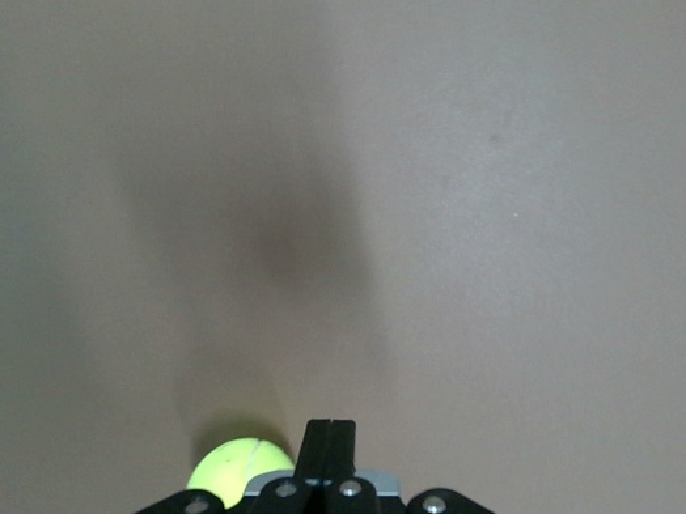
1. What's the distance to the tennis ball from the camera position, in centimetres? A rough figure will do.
30 cm
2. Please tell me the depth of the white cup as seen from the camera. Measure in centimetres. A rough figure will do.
white cup not found
